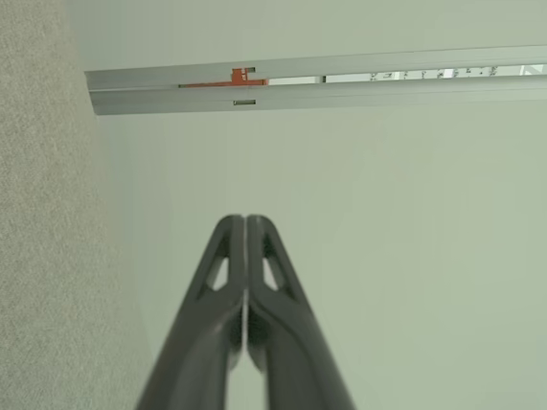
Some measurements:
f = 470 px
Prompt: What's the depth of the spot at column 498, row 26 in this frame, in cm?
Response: 70.2

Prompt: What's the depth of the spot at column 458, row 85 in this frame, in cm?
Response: 75.1

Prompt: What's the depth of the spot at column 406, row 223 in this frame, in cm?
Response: 89.7

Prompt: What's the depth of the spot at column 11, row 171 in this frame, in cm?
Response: 25.5

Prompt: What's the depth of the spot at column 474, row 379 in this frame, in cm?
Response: 115.9

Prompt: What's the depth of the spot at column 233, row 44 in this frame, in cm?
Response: 70.4

